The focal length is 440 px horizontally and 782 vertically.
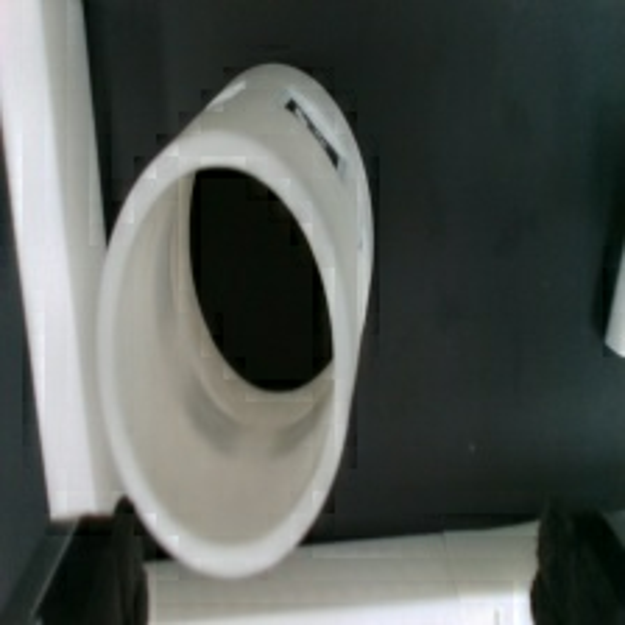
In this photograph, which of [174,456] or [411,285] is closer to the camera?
[174,456]

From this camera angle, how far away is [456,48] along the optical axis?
18.8 centimetres

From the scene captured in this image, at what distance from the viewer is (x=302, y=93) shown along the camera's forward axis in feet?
0.53

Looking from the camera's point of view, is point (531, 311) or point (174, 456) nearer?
point (174, 456)

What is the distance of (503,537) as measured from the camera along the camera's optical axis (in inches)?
8.12

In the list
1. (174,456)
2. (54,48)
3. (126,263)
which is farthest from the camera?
(54,48)

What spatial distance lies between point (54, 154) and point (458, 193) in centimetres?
16.5

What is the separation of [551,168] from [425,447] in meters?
0.09

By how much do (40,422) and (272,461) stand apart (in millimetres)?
107

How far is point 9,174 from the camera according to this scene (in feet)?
0.56

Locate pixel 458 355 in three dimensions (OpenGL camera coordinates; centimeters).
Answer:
(6.6, -1.3, -20.4)

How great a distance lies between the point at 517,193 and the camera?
0.635 feet

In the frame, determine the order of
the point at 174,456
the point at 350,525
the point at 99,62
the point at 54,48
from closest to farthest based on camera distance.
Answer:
1. the point at 174,456
2. the point at 54,48
3. the point at 99,62
4. the point at 350,525

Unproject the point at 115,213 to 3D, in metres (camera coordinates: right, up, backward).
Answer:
(-0.092, 0.024, -0.202)

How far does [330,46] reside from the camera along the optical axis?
18.9cm

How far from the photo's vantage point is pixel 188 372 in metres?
0.16

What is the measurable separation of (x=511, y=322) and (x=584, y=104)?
2.34 inches

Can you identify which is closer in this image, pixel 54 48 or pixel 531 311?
pixel 54 48

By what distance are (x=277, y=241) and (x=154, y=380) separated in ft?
0.26

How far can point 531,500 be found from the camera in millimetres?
211

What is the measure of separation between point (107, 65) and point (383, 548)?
0.18 meters

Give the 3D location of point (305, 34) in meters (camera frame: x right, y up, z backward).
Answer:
(-0.005, 0.066, -0.189)

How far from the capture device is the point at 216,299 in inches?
8.06
